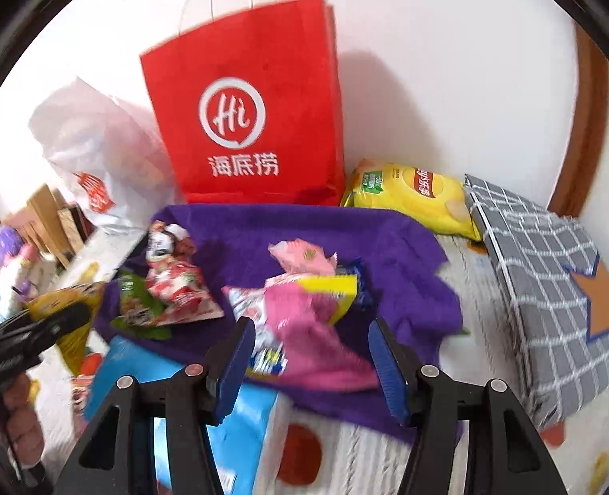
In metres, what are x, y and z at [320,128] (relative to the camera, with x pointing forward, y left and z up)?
(0.224, -0.015, 0.119)

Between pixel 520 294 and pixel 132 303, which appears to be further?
pixel 132 303

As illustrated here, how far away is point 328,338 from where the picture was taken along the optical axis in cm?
14.3

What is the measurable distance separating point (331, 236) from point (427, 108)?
0.24 m

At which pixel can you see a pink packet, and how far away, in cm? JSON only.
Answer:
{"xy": [307, 332], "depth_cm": 14.2}

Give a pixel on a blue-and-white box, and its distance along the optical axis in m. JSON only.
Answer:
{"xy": [231, 424], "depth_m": 0.106}

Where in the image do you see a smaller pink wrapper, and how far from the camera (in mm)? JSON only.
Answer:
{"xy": [303, 258], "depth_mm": 223}

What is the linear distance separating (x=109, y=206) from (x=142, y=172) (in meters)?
0.09

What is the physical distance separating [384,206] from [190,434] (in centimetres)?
27.9

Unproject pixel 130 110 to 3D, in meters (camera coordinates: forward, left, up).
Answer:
(0.347, 0.351, 0.281)

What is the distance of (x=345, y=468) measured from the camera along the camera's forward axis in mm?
120

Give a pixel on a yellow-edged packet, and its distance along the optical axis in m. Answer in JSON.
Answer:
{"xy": [331, 292], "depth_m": 0.177}

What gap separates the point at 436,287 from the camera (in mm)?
179

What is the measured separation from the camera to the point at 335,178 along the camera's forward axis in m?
0.27

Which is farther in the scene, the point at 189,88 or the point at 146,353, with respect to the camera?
the point at 189,88

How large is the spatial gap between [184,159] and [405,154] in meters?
0.32

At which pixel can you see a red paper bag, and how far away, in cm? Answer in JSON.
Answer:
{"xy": [247, 108], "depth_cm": 22.4}

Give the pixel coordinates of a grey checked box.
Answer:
(547, 276)

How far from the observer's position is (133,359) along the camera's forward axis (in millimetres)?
134

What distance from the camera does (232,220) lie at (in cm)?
31.2

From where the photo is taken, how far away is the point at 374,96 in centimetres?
29.8

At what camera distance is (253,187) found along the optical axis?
293 millimetres
